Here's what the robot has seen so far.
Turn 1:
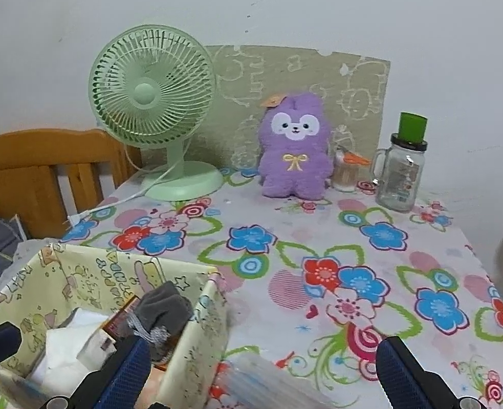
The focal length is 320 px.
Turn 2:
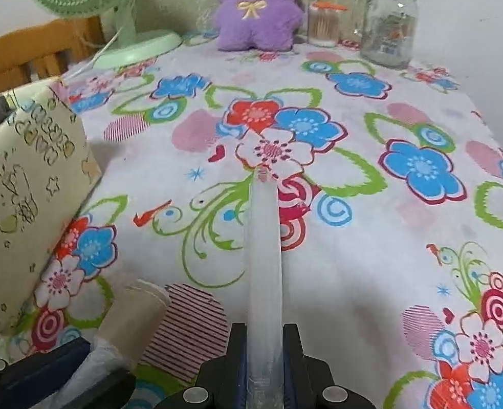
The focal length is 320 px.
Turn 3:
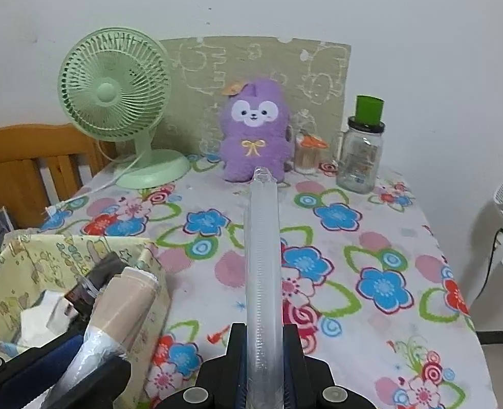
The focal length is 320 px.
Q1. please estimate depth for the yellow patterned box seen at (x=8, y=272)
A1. The depth is 28.5 cm.

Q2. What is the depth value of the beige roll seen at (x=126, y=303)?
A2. 12.5 cm from the camera.

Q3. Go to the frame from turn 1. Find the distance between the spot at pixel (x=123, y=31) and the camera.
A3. Close to 62.0 cm.

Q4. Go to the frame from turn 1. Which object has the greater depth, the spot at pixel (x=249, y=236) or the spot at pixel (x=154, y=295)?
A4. the spot at pixel (x=249, y=236)

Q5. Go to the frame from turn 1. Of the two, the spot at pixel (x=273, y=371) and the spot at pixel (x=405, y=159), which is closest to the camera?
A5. I'd say the spot at pixel (x=273, y=371).

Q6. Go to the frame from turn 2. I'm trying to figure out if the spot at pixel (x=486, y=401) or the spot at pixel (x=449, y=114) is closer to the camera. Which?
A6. The spot at pixel (x=486, y=401) is nearer.

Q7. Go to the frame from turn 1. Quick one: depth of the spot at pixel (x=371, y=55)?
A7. Close to 57.8 cm.

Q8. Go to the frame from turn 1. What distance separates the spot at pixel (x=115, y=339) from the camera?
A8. Approximately 21.2 cm.

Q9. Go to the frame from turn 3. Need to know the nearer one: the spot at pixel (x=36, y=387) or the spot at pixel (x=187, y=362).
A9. Pretty sure it's the spot at pixel (x=36, y=387).

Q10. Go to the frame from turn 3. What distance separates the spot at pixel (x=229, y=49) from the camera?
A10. That's 63.2 cm.

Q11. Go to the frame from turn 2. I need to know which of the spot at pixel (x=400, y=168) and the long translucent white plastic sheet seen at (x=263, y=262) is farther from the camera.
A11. Looks like the spot at pixel (x=400, y=168).

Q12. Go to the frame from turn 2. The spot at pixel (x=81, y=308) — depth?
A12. Its depth is about 16.3 cm.

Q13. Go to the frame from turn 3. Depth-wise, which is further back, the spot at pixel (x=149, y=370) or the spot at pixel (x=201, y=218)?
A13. That's the spot at pixel (x=201, y=218).

